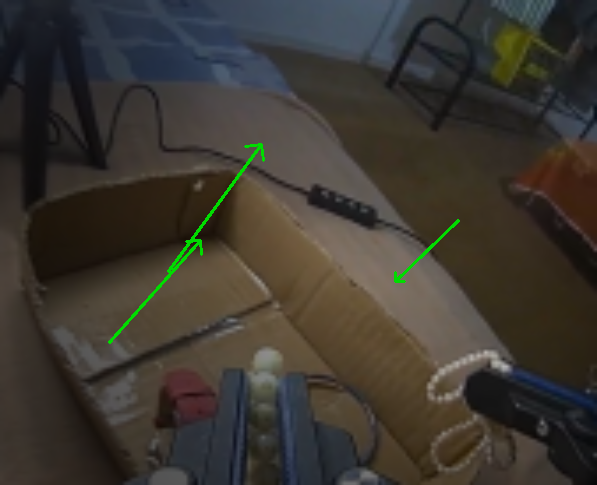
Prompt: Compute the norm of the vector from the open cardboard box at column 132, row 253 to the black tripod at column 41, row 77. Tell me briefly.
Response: Around 5.4 inches, point to point.

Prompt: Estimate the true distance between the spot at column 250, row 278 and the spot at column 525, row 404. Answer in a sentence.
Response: I get 9.1 inches.

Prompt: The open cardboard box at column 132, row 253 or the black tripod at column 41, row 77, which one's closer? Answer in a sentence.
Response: The black tripod is closer to the camera.

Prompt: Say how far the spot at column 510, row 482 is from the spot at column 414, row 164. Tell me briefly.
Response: Estimated: 49.2 inches.

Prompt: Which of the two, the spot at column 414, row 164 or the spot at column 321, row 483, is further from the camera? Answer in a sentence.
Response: The spot at column 414, row 164 is farther.

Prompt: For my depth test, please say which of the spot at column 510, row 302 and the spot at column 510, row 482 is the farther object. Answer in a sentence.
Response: I'd go with the spot at column 510, row 302.

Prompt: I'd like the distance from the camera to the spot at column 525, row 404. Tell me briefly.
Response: 6.2 inches or so.

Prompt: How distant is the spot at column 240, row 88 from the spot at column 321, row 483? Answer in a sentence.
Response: My estimate is 23.0 inches.

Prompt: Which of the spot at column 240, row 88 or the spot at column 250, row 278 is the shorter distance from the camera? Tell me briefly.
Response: The spot at column 250, row 278, I think.

